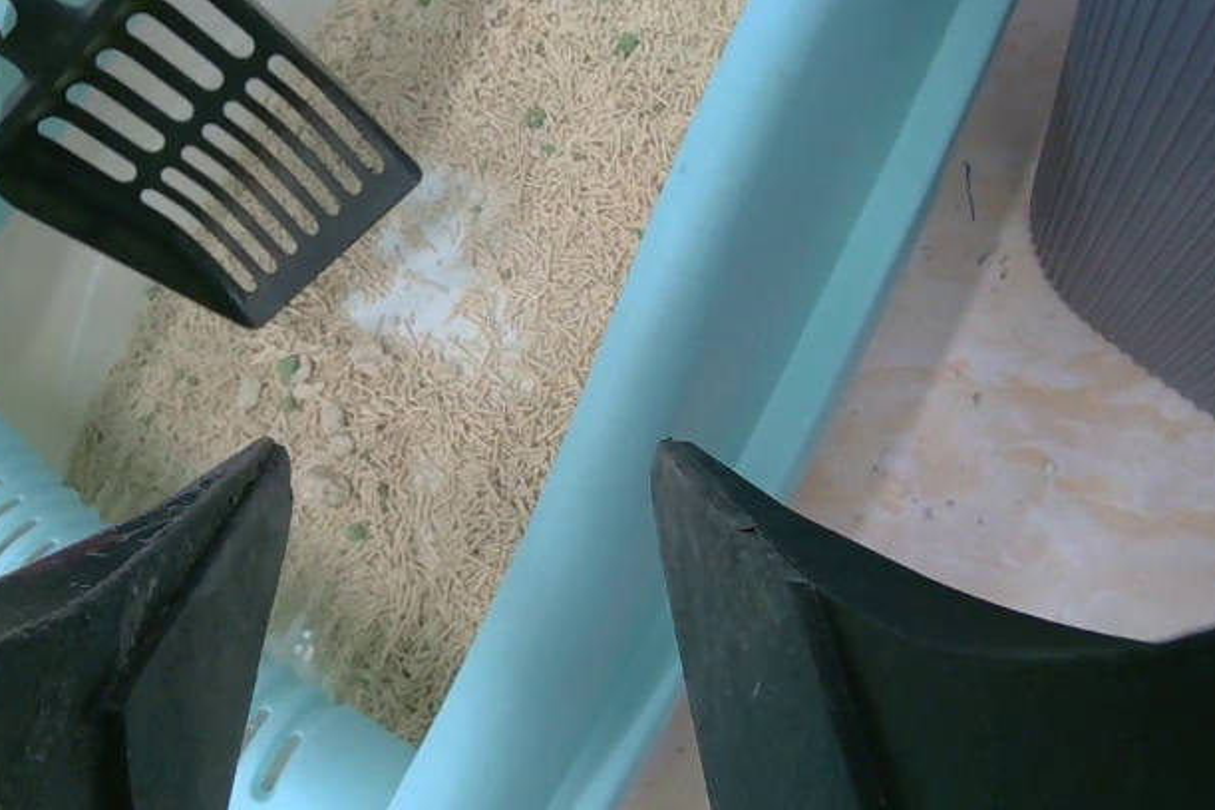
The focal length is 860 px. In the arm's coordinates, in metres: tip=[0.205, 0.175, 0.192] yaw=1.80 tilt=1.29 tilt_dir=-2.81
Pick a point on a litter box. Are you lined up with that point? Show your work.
Litter box: pixel (786, 217)
Spot straight below the gripper: (553, 510)
Error right in the picture ≈ 0.057 m
Error up in the picture ≈ 0.064 m
Picture right, in the arm's axes = (cos(yaw), sin(yaw)) = (cos(1.80), sin(1.80)) = (-0.227, 0.974)
Picture up, in the arm's axes = (-sin(yaw), cos(yaw)) = (-0.974, -0.227)
Move = error right · picture right + error up · picture up = 0.057 · (-0.227, 0.974) + 0.064 · (-0.974, -0.227) = (-0.075, 0.041) m
New position = tip + move = (0.205, 0.175) + (-0.075, 0.041) = (0.130, 0.216) m
Distance to move = √((-0.075)² + 0.041²) = 0.085 m
Lined up (within 0.02 m)? 0.085 ≥ 0.02, so no
